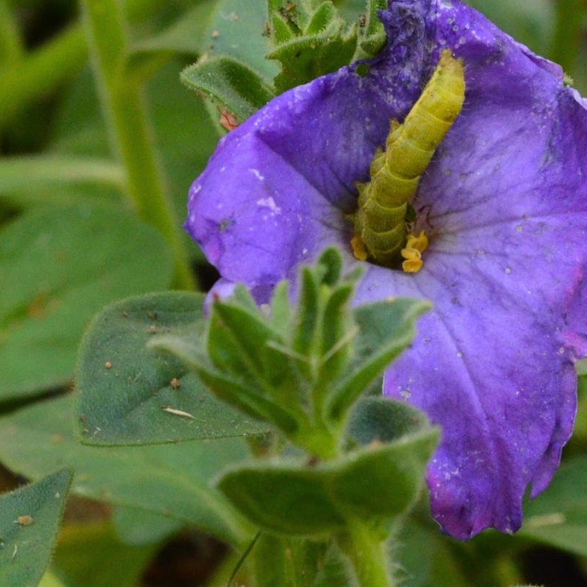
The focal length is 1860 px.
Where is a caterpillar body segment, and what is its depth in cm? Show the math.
Position in the image: (406, 171)
Edges: (373, 259), (450, 52)
Size in the image = sqrt((450 - 373)^2 + (259 - 52)^2) = 221 px
True size ≈ 2.3 cm
Depth = focal length * true size / size in the image = 1860 * 2.3 / 221 = 19.4 cm
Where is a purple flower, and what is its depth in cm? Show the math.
Position in the image: (489, 226)
Edges: (344, 71), (572, 426)
Size in the image = sqrt((572 - 344)^2 + (426 - 71)^2) = 422 px
True size ≈ 4.4 cm
Depth = focal length * true size / size in the image = 1860 * 4.4 / 422 = 19.4 cm
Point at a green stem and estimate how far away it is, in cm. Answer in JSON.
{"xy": [127, 109], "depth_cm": 25.3}
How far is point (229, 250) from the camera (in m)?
0.181
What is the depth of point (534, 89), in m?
0.197
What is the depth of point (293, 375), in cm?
16.4
